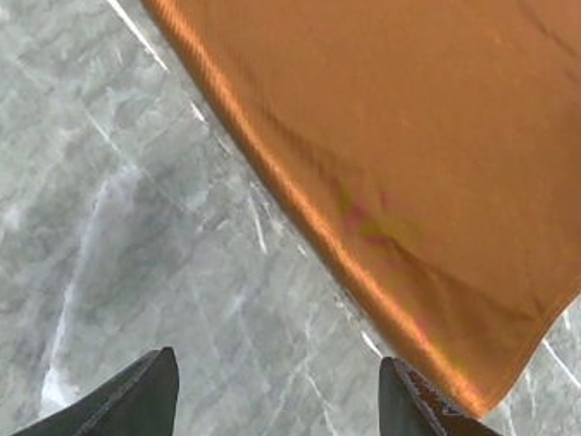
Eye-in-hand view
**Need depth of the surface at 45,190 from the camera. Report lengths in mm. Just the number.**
253

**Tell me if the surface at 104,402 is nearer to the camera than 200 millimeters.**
Yes.

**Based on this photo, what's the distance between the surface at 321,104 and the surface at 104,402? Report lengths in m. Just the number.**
0.210

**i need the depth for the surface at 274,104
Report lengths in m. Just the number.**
0.288

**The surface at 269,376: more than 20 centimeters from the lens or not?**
Yes.

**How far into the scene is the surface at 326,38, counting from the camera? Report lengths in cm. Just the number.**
30.3

